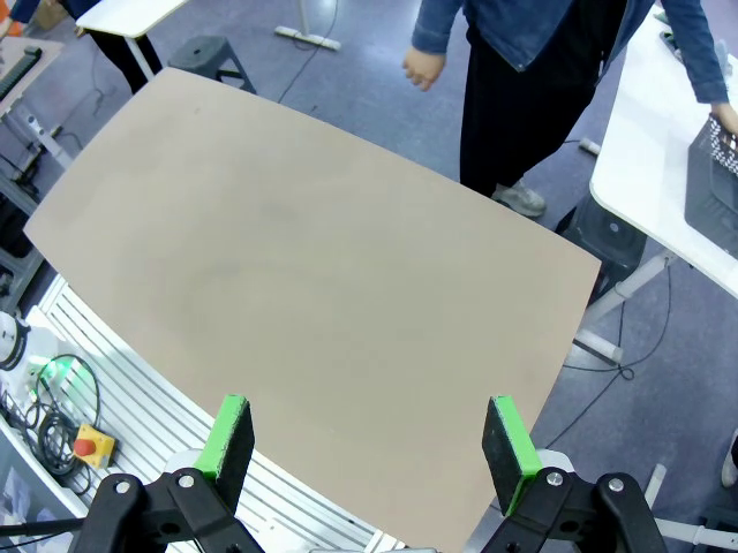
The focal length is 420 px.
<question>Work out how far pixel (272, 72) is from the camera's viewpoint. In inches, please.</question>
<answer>~85.2 inches</answer>
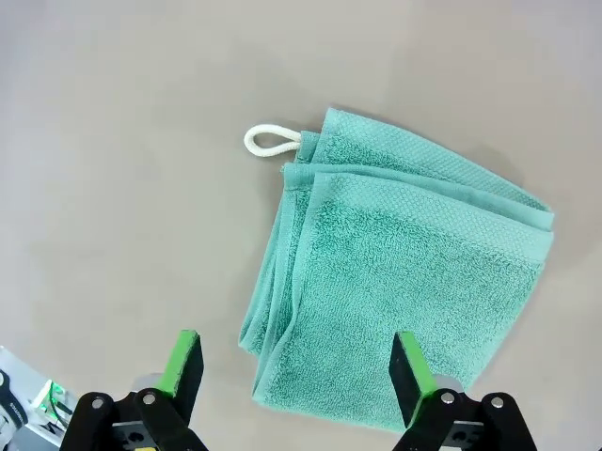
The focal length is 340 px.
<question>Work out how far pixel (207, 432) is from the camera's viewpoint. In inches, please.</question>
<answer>~11.6 inches</answer>
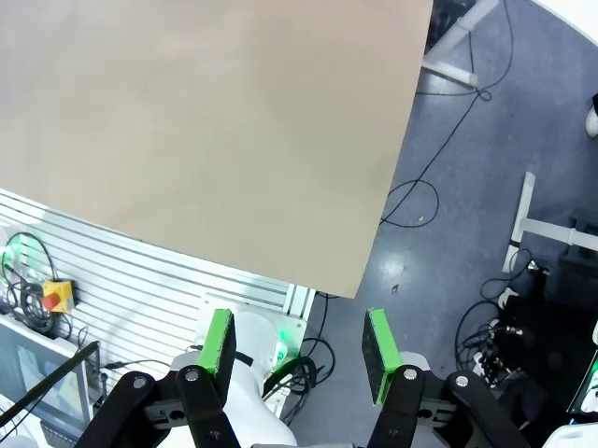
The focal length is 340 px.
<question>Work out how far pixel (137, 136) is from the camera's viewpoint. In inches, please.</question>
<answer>~21.7 inches</answer>
